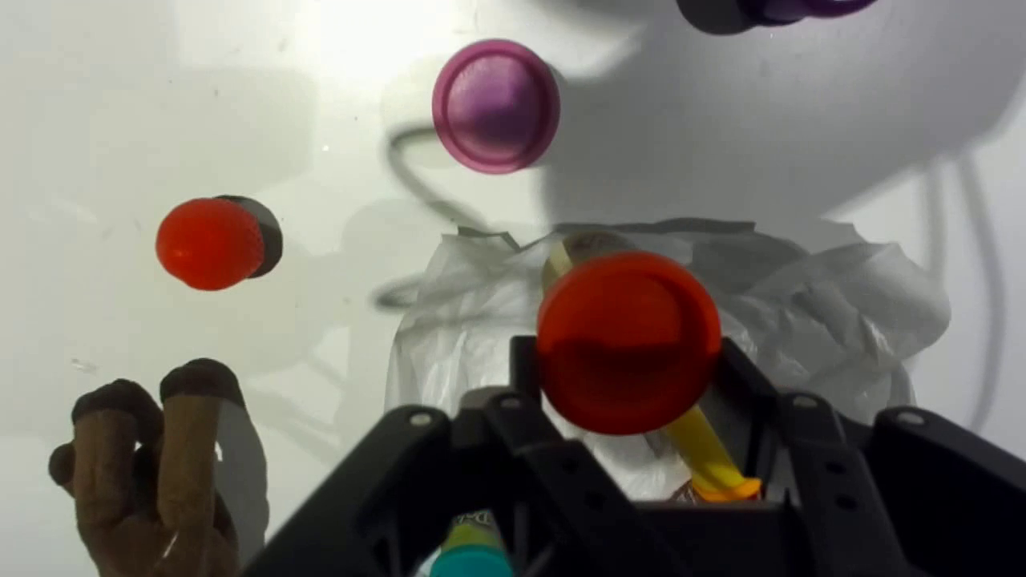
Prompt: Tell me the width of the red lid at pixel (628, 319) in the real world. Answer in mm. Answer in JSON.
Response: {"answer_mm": 47}

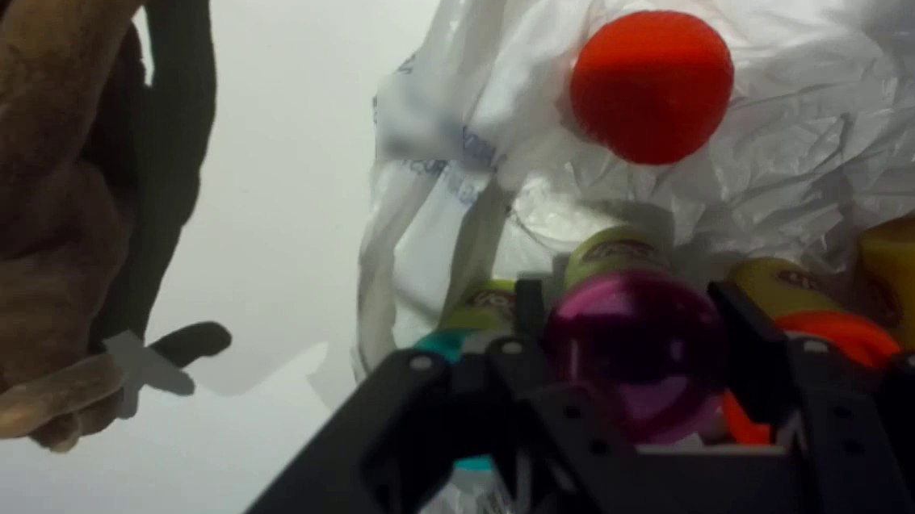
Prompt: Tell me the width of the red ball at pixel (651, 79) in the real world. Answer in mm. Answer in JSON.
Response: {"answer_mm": 43}

